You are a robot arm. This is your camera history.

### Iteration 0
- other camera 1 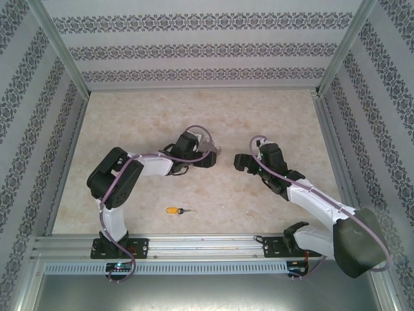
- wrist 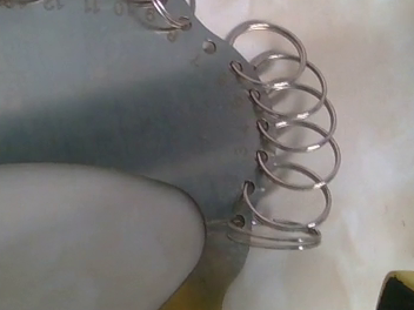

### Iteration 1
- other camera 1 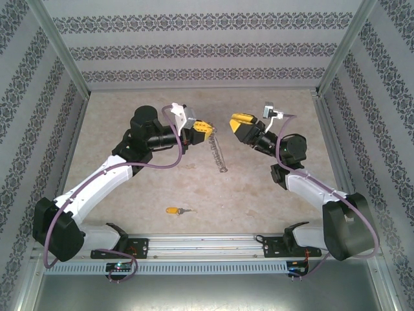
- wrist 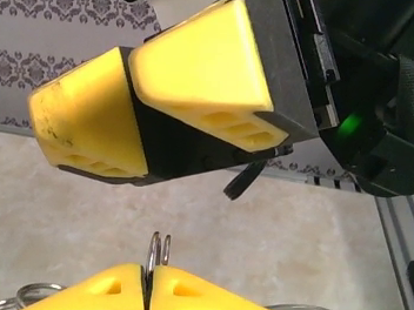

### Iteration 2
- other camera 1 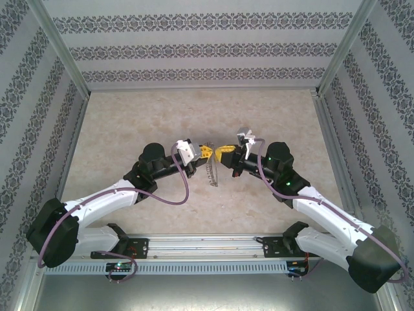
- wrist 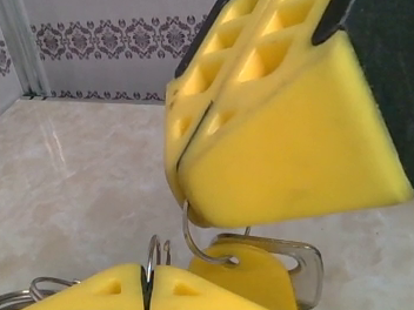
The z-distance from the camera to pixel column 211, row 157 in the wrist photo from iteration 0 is 5.1 inches.
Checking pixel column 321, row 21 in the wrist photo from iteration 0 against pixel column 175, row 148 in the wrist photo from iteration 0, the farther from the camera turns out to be pixel column 321, row 21 in the wrist photo from iteration 0.
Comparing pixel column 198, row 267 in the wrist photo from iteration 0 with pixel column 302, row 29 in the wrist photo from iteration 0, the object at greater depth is pixel column 302, row 29 in the wrist photo from iteration 0.
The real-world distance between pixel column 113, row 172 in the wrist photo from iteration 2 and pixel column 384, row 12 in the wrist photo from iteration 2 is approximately 19.9 inches.
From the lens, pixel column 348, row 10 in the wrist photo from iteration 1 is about 9.5 inches away.
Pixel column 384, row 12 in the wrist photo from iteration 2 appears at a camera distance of 3.4 inches.
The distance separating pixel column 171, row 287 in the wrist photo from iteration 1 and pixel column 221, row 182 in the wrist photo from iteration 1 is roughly 23.4 inches.
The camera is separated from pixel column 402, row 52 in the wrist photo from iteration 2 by 3.5 inches.
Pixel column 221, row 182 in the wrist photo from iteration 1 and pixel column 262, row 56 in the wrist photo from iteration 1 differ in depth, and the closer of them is pixel column 262, row 56 in the wrist photo from iteration 1.
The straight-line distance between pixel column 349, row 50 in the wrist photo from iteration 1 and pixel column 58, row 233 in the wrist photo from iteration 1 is 16.9 inches.
